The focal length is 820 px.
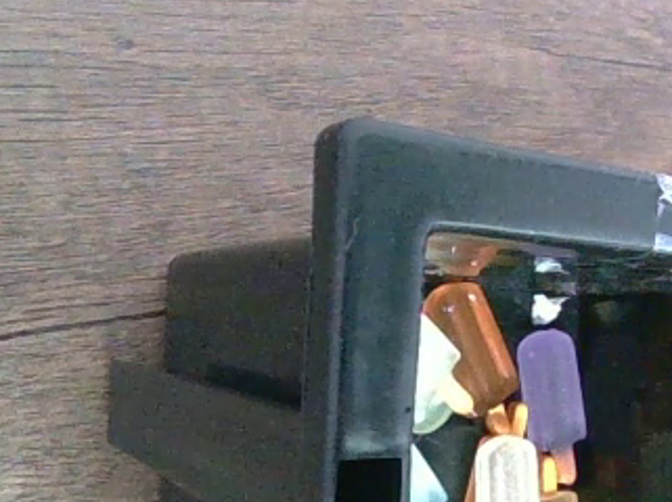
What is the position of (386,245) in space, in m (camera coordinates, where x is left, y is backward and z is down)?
(-0.005, -0.077, 0.000)

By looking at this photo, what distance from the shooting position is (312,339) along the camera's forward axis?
76 mm

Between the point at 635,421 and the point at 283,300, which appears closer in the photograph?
the point at 283,300

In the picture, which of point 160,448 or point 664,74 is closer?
point 160,448

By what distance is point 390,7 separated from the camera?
0.572 ft

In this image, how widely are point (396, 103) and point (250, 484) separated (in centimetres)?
10.2

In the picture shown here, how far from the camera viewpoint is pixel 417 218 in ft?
0.259

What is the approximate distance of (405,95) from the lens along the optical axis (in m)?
0.175

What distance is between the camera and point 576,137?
200 millimetres

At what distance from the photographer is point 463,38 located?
184mm

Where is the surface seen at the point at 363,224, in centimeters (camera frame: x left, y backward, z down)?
(-0.3, -7.6, -0.2)

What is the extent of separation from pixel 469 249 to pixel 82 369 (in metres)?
0.075

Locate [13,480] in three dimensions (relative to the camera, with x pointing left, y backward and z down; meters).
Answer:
(0.053, -0.133, 0.038)

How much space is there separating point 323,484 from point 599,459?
0.420ft

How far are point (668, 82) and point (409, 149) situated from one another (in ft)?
0.538

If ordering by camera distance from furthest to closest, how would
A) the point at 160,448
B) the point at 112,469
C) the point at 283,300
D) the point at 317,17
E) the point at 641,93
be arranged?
the point at 641,93 > the point at 317,17 > the point at 112,469 > the point at 160,448 > the point at 283,300

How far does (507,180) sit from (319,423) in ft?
0.104

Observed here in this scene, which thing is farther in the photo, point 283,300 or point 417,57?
point 417,57

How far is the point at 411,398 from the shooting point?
7.9 centimetres

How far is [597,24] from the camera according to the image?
0.205 meters

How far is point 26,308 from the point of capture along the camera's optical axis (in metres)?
0.135

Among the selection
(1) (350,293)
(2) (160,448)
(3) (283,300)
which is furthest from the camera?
(2) (160,448)

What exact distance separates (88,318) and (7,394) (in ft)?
0.059
